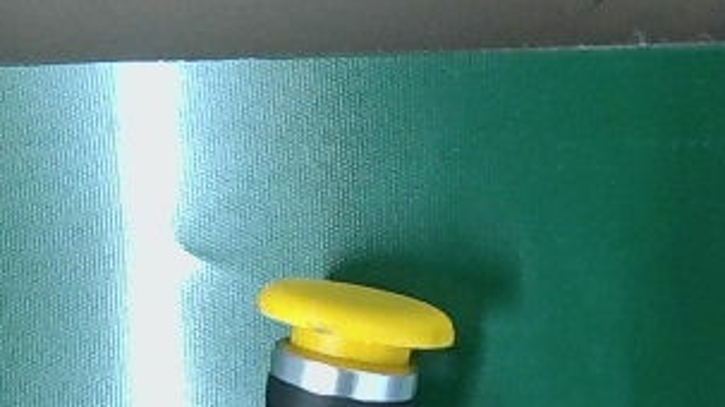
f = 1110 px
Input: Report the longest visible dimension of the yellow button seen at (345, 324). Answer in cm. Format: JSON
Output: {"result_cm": 3.8}
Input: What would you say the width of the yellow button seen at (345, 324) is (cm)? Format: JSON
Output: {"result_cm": 1.5}
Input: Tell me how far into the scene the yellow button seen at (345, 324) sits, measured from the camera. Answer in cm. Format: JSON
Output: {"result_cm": 20.9}
